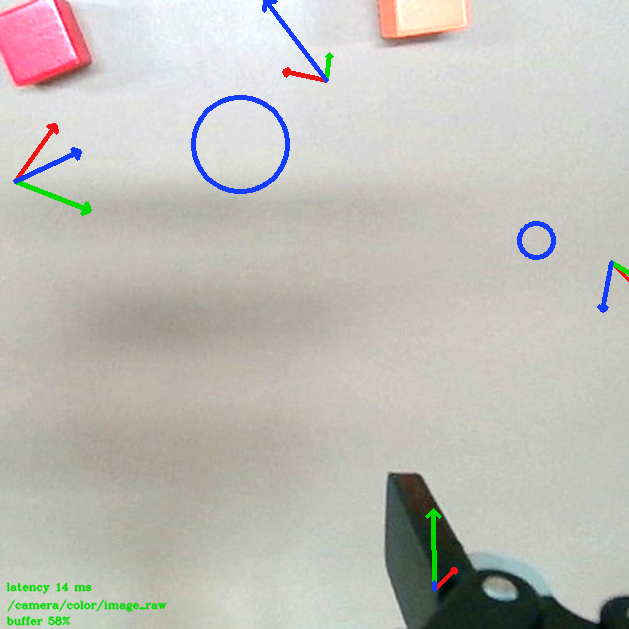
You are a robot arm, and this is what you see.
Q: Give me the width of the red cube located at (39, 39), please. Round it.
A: The real-world width of the red cube located at (39, 39) is close to 6 cm.
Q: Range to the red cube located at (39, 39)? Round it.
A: Seen from the camera, the red cube located at (39, 39) lies at a depth of 47 cm.
